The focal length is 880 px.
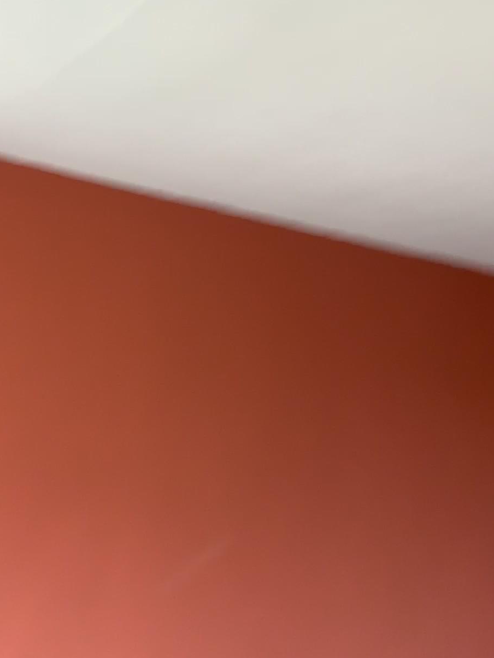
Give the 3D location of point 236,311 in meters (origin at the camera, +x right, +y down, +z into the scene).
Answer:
(-0.03, -0.05, 2.49)

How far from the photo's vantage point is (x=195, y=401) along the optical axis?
2382 millimetres

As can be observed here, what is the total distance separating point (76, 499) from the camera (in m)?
2.14

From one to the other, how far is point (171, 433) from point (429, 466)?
1017 millimetres

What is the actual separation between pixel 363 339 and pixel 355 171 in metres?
0.75

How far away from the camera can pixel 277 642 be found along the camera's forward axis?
2.47 meters

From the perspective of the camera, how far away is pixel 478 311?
3124 mm

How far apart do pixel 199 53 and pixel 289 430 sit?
4.23 ft

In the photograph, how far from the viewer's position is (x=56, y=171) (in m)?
2.18

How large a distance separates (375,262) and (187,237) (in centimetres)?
71

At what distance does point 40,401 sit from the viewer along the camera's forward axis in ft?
6.92

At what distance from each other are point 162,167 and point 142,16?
740mm

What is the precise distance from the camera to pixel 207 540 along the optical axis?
237 centimetres

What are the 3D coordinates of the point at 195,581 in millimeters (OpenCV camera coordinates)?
(-137, 679, 2328)

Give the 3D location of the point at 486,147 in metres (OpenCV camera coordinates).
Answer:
(0.53, -0.41, 2.02)

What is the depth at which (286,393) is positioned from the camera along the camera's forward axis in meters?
2.58

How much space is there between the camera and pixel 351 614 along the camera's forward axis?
2.65 metres

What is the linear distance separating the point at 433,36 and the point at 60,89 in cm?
71
